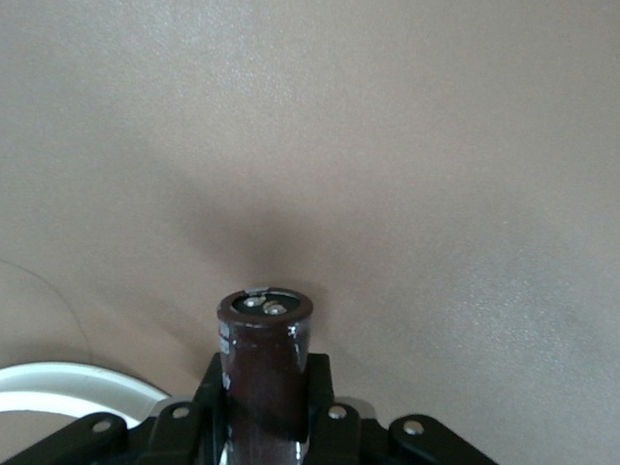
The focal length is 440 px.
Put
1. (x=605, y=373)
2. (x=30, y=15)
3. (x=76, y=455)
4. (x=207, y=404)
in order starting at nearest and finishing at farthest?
(x=76, y=455) → (x=207, y=404) → (x=30, y=15) → (x=605, y=373)

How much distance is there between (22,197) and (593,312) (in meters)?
0.229

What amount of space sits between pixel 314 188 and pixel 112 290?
9.1 cm

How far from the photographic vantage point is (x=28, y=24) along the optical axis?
156 mm

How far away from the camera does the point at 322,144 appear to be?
163 millimetres

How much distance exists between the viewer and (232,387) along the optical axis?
0.128m

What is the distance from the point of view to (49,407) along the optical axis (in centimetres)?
15.7

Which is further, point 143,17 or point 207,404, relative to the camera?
point 143,17

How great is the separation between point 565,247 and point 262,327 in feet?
0.404

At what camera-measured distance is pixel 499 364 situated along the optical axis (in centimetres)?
18.0

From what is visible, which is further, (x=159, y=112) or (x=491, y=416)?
(x=491, y=416)

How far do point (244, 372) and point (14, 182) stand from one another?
0.121 metres

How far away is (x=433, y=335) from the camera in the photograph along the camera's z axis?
0.582 feet

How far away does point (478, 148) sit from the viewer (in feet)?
0.537

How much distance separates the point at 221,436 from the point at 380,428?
0.051m

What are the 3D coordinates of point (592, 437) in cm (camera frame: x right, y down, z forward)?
(11.7, 8.5, 18.6)

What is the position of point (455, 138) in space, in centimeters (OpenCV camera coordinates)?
(5.3, -3.5, 16.3)

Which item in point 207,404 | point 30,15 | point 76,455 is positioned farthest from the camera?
point 30,15

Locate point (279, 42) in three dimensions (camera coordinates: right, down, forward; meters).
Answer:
(-0.011, -0.068, 0.157)

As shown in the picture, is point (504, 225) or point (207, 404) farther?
point (504, 225)

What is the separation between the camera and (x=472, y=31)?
156 millimetres

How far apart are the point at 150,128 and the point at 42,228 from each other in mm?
60

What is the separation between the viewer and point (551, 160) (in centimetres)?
16.4
